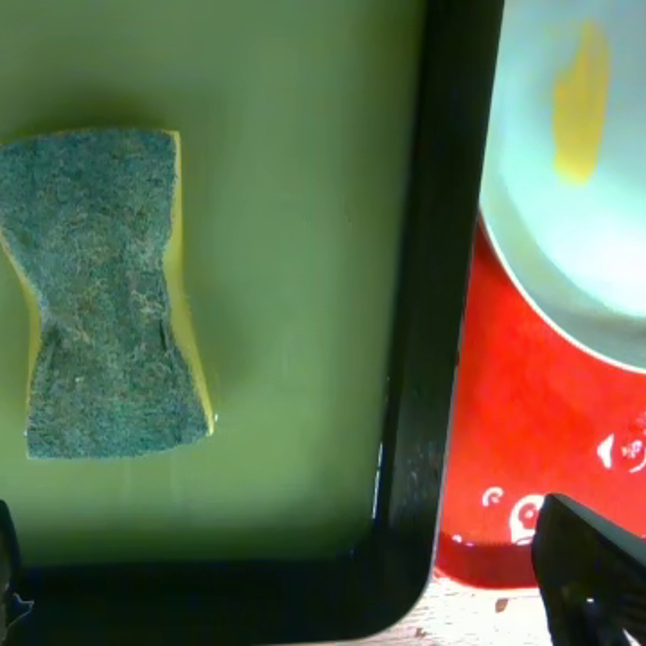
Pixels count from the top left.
How far should the hand move laterally to line up with the sponge in cm? Answer: left by 4.8 cm
How far does the hand need to go straight ahead to be even with the sponge in cm? Answer: about 7.7 cm
In the wrist-mounted camera's picture, how far above or below the tool's aim does the sponge appear in cm? Answer: up by 0.9 cm
